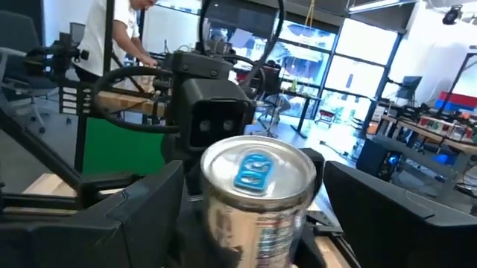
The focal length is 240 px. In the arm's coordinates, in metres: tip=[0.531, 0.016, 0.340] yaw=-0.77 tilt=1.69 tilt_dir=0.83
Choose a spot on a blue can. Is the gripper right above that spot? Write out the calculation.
Blue can: pixel (257, 175)
Going straight down, the gripper lands at: (260, 172)
Gap right in the picture ≈ -0.001 m
Gap up in the picture ≈ -0.003 m
Picture right, in the arm's axes = (cos(yaw), sin(yaw)) = (cos(-0.77), sin(-0.77)) = (0.718, -0.696)
Picture up, in the arm's axes = (-sin(yaw), cos(yaw)) = (0.696, 0.718)
Move = gap right × picture right + gap up × picture up = -0.001 × (0.718, -0.696) + (-0.003) × (0.696, 0.718) = (-0.003, -0.001) m
New position = tip + move = (0.531, 0.016) + (-0.003, -0.001) = (0.528, 0.015) m
Distance to move = √((-0.003)² + (-0.001)²) = 0.003 m
Lined up (within 0.02 m)? 0.003 < 0.02, so yes
